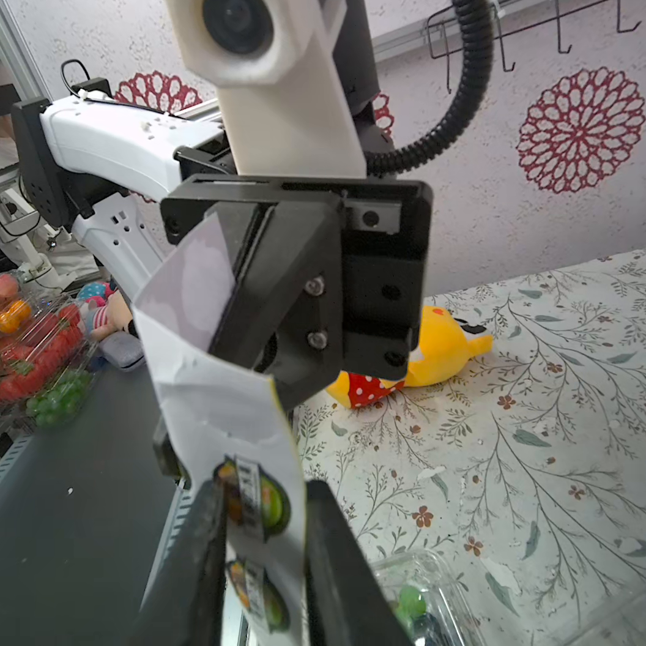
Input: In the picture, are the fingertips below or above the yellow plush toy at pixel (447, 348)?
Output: Below.
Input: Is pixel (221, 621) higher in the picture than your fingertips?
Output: No.
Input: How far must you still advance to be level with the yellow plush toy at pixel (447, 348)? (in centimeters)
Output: About 33.3 centimeters.
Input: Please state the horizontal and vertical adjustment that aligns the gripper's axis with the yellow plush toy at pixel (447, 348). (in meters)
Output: Right: 0.211 meters, down: 0.203 meters.
